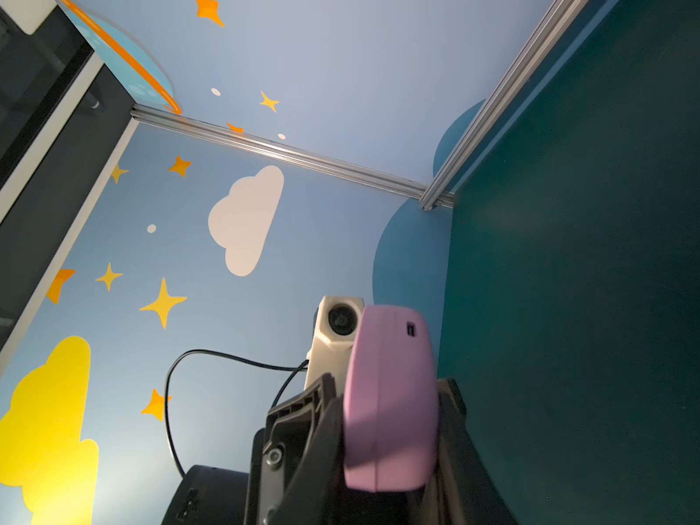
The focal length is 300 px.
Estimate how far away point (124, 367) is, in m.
0.648
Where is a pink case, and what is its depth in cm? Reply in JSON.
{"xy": [391, 378], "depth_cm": 8.1}
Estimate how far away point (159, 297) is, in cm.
70.1
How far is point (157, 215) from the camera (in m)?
0.752
